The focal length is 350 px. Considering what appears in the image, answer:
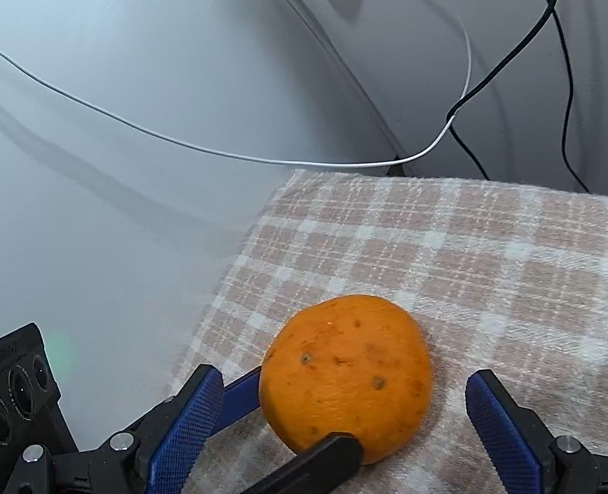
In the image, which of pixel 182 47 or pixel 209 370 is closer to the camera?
pixel 209 370

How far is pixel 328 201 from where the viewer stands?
0.814ft

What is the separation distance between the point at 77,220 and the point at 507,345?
0.270 meters

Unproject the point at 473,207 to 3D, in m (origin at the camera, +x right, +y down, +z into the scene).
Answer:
(0.090, -0.023, 0.170)

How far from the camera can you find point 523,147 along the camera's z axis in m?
0.303

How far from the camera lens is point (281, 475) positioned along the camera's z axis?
0.286ft

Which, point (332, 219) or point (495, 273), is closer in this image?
point (495, 273)

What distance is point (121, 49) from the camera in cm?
20.5

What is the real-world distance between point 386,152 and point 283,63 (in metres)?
0.184

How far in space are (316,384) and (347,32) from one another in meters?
0.333

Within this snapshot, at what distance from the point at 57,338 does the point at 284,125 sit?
0.879 feet

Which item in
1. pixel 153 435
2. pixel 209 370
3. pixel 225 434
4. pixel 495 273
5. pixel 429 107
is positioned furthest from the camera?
pixel 429 107

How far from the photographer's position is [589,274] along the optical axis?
0.364 ft

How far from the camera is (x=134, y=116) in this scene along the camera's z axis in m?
0.226

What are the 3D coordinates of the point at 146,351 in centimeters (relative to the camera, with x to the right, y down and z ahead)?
(-12.9, 8.0, 25.0)

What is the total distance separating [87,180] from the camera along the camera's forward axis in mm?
210

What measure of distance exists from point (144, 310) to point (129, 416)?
0.310 ft

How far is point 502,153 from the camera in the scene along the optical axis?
330 mm

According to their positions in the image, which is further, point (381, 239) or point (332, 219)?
point (332, 219)

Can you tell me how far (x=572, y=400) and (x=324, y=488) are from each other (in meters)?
0.099

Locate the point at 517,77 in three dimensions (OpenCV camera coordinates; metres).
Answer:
(0.186, -0.160, 0.241)

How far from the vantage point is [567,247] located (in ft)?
0.406

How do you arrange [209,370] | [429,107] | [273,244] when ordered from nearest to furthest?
[209,370], [273,244], [429,107]
